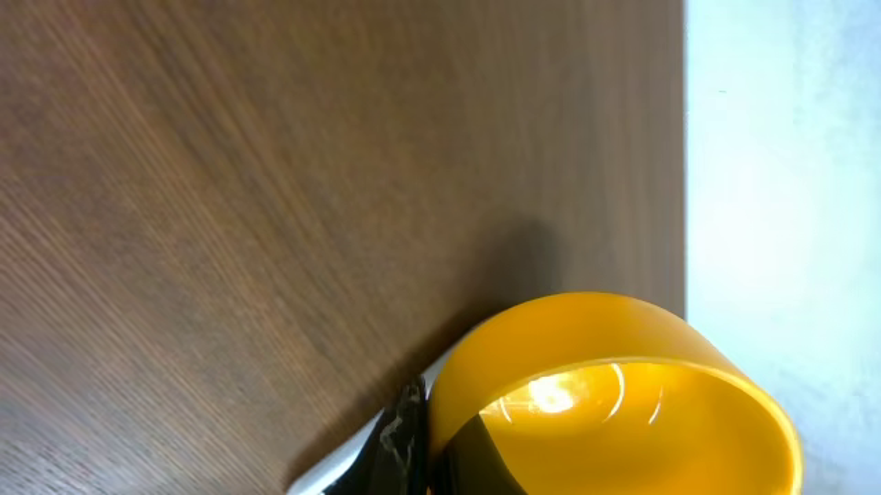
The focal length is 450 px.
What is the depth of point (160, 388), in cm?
19.7
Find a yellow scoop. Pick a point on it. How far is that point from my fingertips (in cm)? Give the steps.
Where the fingertips would meet: at (436, 406), depth ≈ 9.5 cm
Yellow scoop: at (622, 413), depth ≈ 10.9 cm
Forward = object depth - fingertip depth = 10.9 - 9.5 = 1.4 cm
Right of the fingertips ≈ 4.5 cm
Down from the fingertips ≈ 0.7 cm
Straight-line distance = sqrt(forward^2 + right^2 + down^2) = sqrt(1.4^2 + 4.5^2 + 0.7^2) = 4.8 cm
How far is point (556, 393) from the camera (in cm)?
10.8
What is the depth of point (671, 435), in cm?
10.6
